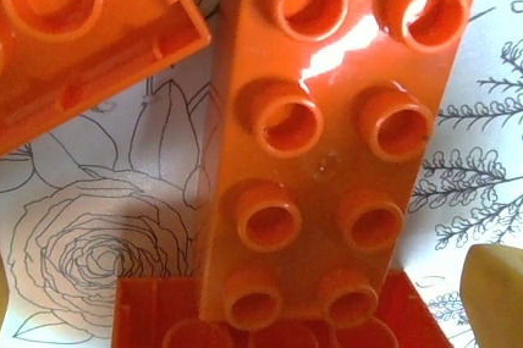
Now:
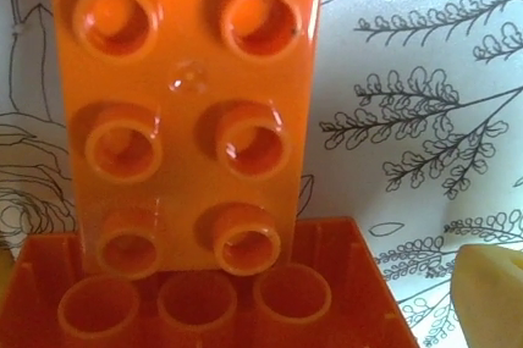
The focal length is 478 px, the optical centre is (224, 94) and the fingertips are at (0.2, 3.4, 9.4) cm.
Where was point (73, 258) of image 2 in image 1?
[161, 300]
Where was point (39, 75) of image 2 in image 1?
[159, 139]
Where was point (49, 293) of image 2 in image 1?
[146, 333]
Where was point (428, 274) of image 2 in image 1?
[459, 321]
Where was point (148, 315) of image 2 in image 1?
out of view
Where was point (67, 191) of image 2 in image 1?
[163, 239]
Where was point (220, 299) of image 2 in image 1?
[304, 345]
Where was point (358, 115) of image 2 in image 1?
[422, 184]
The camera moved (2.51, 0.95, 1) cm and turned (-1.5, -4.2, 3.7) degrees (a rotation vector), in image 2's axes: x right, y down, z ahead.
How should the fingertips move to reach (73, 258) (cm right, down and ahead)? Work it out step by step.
Same point in image 1: (161, 300)
Lens distortion: small
With the camera's turn undone = (161, 300) rotated by (1.5, 4.2, -3.7) degrees = (210, 287)
Parallax in x = 210 - 73 = 137 px
Pixels from centre = 210 - 224 = -14 px
Depth = (focal length * move right - pixels from centre * move ahead) / parallax = (478 * 2.51 - (-14) * 1) / 137 = (1199.78 - (-14)) / 137 = 1213.78 / 137 = 8.9 cm
Right of the camera = (x - centre x) * depth / focal length = (73 - 224) * 8.9 / 478 = -2.8 cm
Down from the camera = (y - centre y) * depth / focal length = (258 - 94) * 8.9 / 478 = 3.1 cm
Offset = (right, down, depth) - fingertips = (-2.8, 3.1, 8.9) - (0.2, 3.4, 9.4) = (-3.0, -0.3, -0.5) cm
Between the fingers? maybe
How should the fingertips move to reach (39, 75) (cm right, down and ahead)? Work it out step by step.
Same point in image 1: (159, 139)
Lens distortion: small
With the camera's turn undone = (159, 139) rotated by (1.5, 4.2, -3.7) degrees = (197, 129)
Parallax in x = 197 - 39 = 158 px
Pixels from centre = 197 - 224 = -27 px
Depth = (focal length * move right - pixels from centre * move ahead) / parallax = (478 * 2.51 - (-27) * 1) / 158 = (1199.78 - (-27)) / 158 = 1226.78 / 158 = 7.8 cm
Right of the camera = (x - centre x) * depth / focal length = (39 - 224) * 7.8 / 478 = -3.0 cm
Down from the camera = (y - centre y) * depth / focal length = (75 - 94) * 7.8 / 478 = -0.3 cm
Offset = (right, down, depth) - fingertips = (-3.0, -0.3, 7.8) - (0.2, 3.4, 9.4) = (-3.2, -3.7, -1.6) cm
Between the fingers? no
